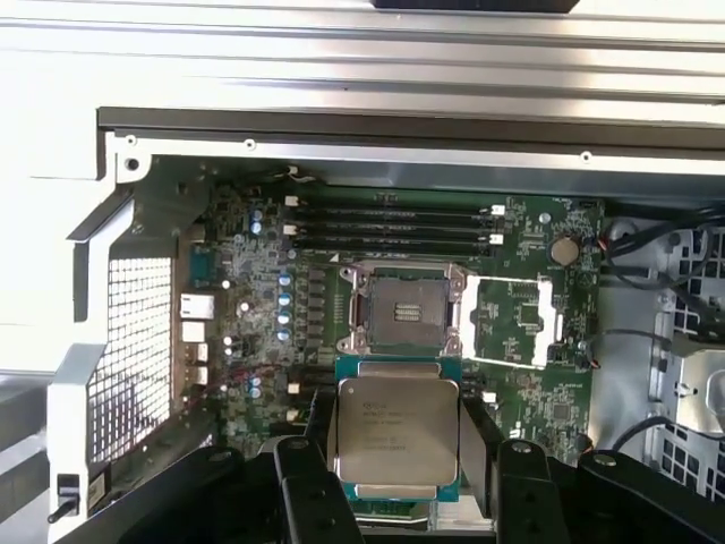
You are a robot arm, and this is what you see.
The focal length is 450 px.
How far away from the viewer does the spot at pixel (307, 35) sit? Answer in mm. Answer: The depth is 349 mm.
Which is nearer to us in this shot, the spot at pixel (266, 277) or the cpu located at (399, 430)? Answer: I'd say the cpu located at (399, 430).
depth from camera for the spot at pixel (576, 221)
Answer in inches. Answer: Around 13.0 in.
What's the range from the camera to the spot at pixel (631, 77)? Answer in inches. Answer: Maybe 13.6 in.
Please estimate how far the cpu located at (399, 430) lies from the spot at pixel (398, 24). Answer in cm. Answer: Around 31.4 cm, point to point.
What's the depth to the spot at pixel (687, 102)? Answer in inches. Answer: It's roughly 13.6 in from the lens.
